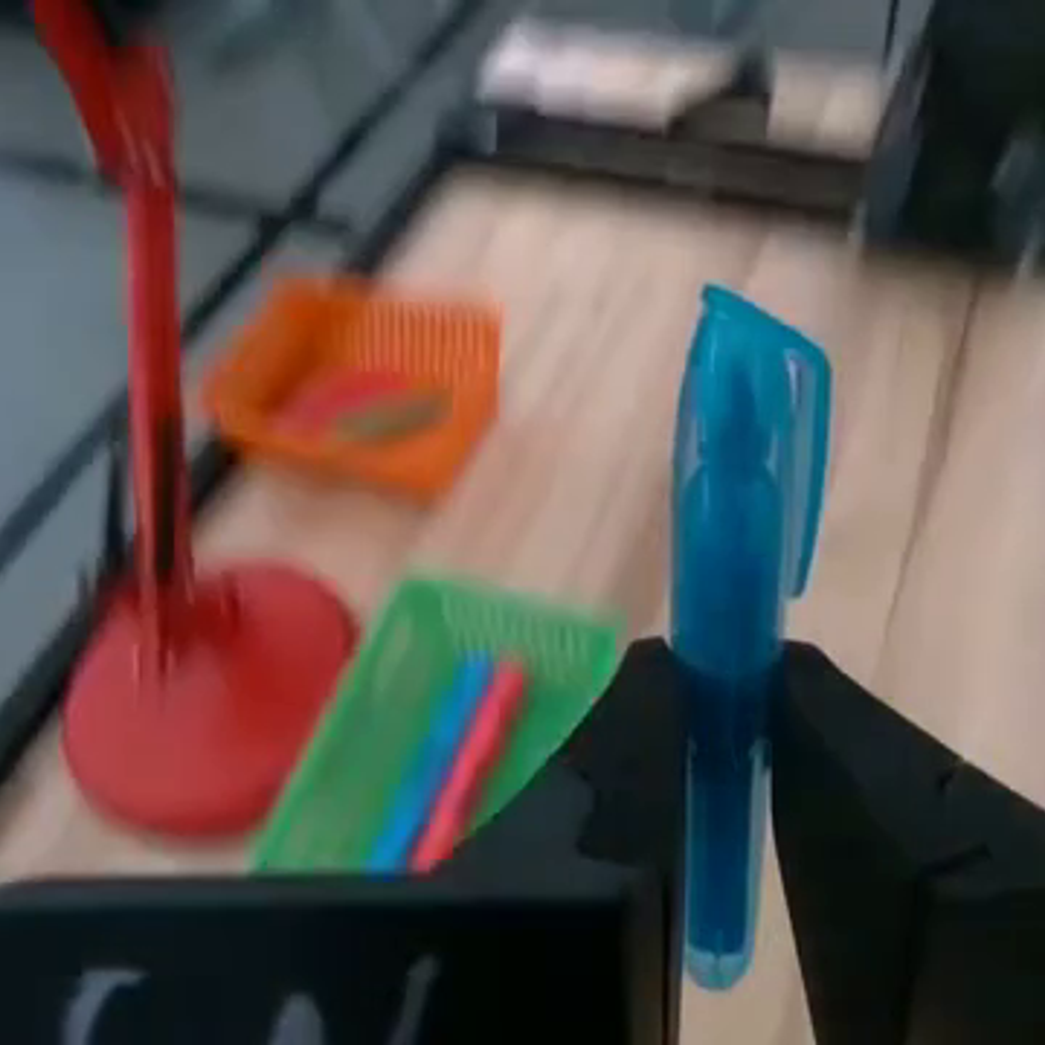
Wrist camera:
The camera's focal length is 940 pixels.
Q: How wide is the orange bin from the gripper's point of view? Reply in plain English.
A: That'd be about 15.8cm.
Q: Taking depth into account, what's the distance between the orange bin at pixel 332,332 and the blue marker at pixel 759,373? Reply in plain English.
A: The distance is about 55.6cm.
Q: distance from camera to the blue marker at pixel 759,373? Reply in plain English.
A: Its depth is about 9.0cm.
